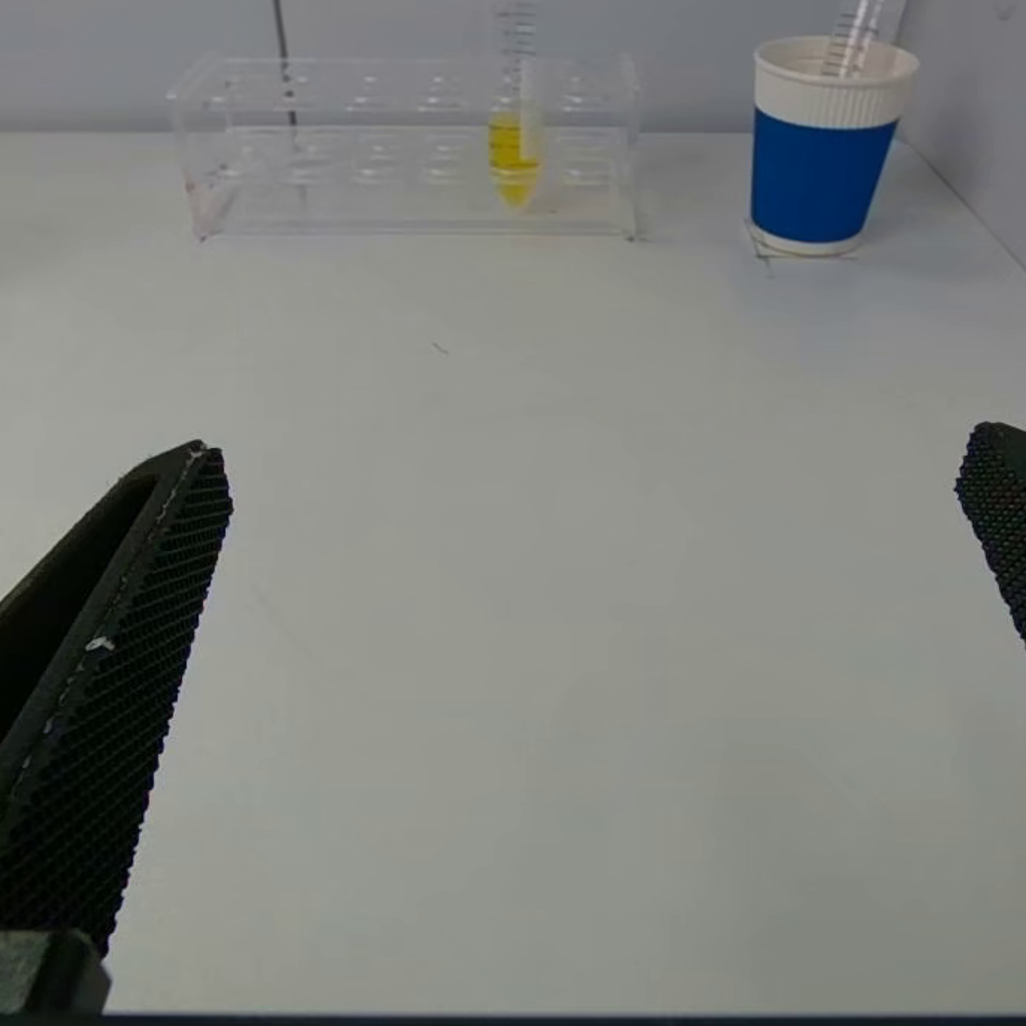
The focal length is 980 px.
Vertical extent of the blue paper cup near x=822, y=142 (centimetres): 9
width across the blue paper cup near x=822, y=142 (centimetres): 6
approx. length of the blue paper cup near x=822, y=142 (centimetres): 9
